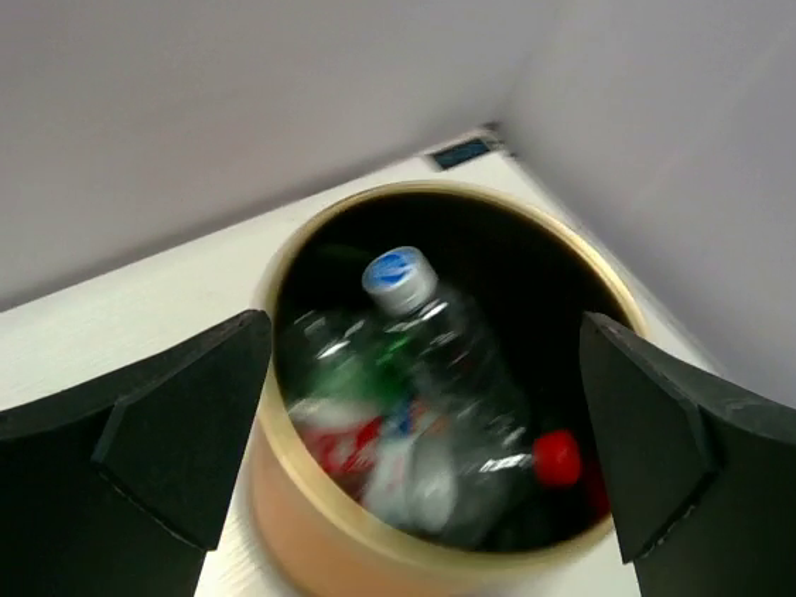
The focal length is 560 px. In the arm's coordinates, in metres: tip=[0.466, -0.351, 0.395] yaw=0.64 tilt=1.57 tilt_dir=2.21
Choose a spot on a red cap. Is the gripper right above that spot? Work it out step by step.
Red cap: pixel (557, 459)
Where the gripper would land: (291, 561)
Offset right in the picture ≈ 0.142 m
Offset up in the picture ≈ 0.043 m
Picture right, in the arm's axes = (cos(yaw), sin(yaw)) = (cos(0.64), sin(0.64)) = (0.802, 0.597)
Picture up, in the arm's axes = (-sin(yaw), cos(yaw)) = (-0.597, 0.802)
Move = offset right * picture right + offset up * picture up = 0.142 * (0.802, 0.597) + 0.043 * (-0.597, 0.802) = (0.088, 0.119) m
New position = tip + move = (0.466, -0.351) + (0.088, 0.119) = (0.554, -0.232) m
Length of the move = sqrt(0.088^2 + 0.119^2) = 0.148 m
Lined up (within 0.02 m)? 0.148 >= 0.02, so no
